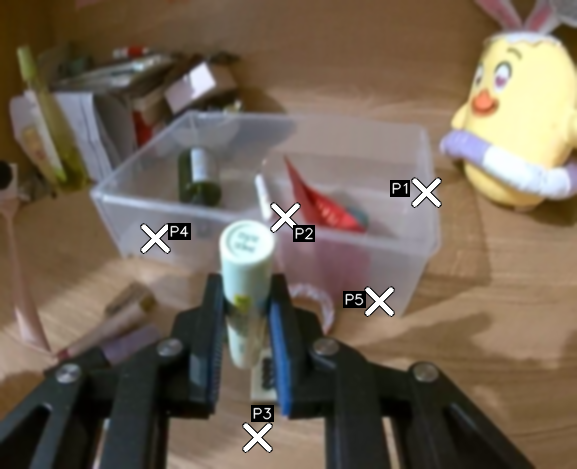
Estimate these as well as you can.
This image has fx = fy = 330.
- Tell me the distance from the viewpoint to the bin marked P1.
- Roughly 218 mm.
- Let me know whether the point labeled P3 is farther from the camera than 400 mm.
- No.
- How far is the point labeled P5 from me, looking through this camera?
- Roughly 217 mm.
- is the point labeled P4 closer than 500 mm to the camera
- Yes.
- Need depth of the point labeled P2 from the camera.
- Roughly 313 mm.
